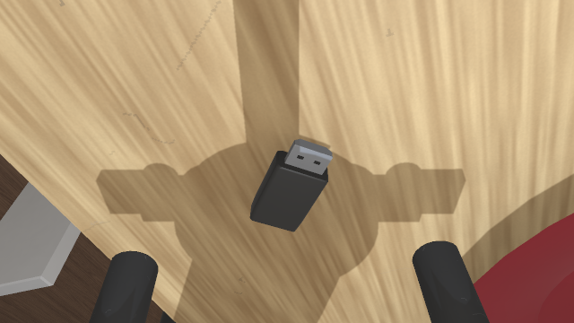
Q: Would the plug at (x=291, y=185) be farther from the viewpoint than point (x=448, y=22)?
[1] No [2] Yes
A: 2
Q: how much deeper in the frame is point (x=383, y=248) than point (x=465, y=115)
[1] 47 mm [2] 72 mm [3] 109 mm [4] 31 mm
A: 1
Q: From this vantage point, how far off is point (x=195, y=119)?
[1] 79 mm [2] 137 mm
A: 2
